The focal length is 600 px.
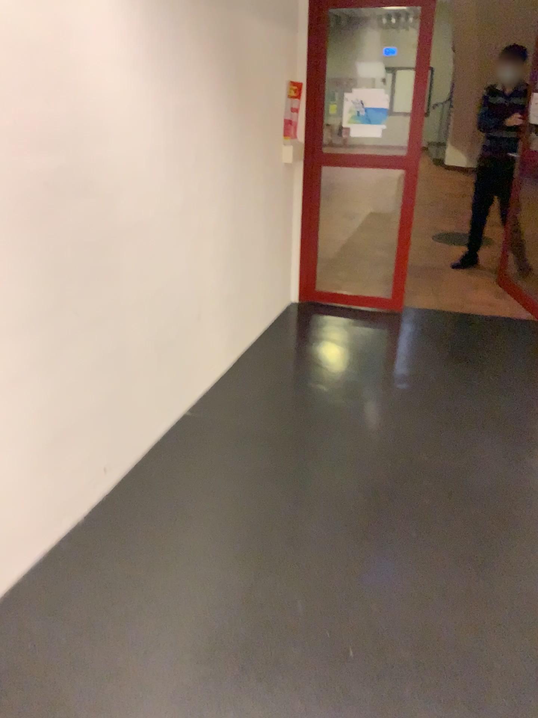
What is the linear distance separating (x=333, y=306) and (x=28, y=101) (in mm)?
3061

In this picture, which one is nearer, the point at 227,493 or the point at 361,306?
the point at 227,493

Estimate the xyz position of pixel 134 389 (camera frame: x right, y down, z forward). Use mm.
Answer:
(-562, 163, 2525)

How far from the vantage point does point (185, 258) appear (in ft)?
9.22

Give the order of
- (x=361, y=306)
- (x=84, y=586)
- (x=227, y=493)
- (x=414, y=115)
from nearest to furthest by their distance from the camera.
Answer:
(x=84, y=586) → (x=227, y=493) → (x=414, y=115) → (x=361, y=306)

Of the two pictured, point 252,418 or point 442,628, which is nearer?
point 442,628

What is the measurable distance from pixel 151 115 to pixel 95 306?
2.62 feet

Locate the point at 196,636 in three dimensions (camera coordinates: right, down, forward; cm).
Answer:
(-21, 84, 176)

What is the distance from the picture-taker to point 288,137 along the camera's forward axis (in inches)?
161

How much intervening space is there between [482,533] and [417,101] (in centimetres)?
285

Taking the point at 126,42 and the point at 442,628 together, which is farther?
the point at 126,42

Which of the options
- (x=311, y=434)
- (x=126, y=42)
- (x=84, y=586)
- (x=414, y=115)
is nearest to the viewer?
(x=84, y=586)

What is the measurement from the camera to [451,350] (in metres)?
3.82

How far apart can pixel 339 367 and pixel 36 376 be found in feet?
6.69

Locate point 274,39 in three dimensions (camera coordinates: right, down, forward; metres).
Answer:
(0.04, -1.94, 3.73)

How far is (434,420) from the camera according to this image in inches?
119

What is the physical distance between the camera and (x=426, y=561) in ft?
6.86

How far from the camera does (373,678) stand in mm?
1641

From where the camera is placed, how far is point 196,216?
112 inches

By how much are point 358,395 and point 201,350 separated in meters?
0.88

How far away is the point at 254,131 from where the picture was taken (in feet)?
11.4

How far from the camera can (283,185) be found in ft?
13.5

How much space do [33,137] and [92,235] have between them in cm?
42
